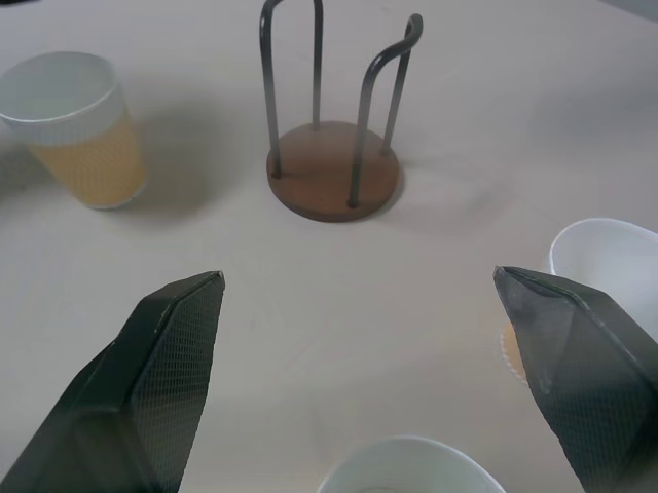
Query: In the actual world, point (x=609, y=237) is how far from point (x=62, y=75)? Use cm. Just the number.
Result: 33.3
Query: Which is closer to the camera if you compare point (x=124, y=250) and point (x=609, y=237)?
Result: point (x=609, y=237)
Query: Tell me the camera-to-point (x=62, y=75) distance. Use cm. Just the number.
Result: 25.5
